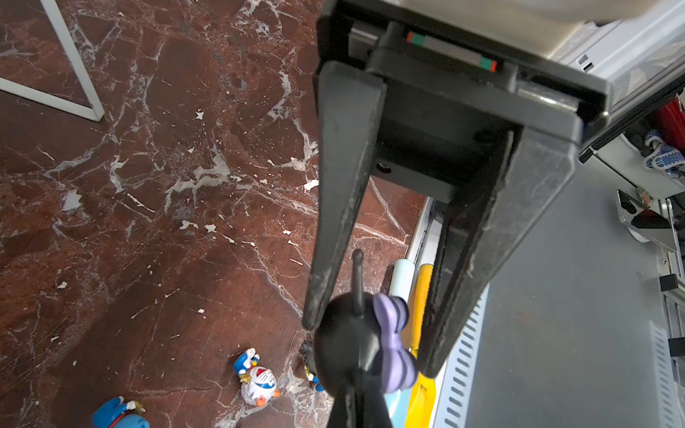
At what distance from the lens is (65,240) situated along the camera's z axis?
305mm

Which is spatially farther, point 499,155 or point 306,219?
point 306,219

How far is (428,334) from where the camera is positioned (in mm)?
104

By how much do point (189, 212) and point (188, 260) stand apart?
0.167 feet

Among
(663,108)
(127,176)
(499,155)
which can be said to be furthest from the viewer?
(663,108)

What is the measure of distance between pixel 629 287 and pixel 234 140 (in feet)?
2.321

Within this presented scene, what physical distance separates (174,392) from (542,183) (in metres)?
0.321

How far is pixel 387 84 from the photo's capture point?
0.325 feet

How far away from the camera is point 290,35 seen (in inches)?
20.32

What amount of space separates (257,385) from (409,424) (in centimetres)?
15.8

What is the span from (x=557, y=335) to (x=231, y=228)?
0.476 metres

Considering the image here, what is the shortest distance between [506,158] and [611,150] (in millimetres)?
783

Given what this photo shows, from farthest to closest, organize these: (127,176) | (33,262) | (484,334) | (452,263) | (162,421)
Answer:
(484,334)
(127,176)
(33,262)
(162,421)
(452,263)

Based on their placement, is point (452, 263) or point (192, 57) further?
point (192, 57)

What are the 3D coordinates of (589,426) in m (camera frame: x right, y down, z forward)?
(0.335, 0.269, 0.389)

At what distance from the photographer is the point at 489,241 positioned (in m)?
0.093

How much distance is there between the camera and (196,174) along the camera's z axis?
0.370 metres

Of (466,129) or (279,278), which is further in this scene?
(279,278)

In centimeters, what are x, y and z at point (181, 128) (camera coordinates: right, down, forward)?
(-19.0, -9.4, 38.9)

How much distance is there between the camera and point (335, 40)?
11.1cm

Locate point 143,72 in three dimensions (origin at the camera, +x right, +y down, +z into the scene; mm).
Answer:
(-241, -161, 405)

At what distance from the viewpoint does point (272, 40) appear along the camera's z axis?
0.498 m

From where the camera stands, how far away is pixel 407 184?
151 millimetres
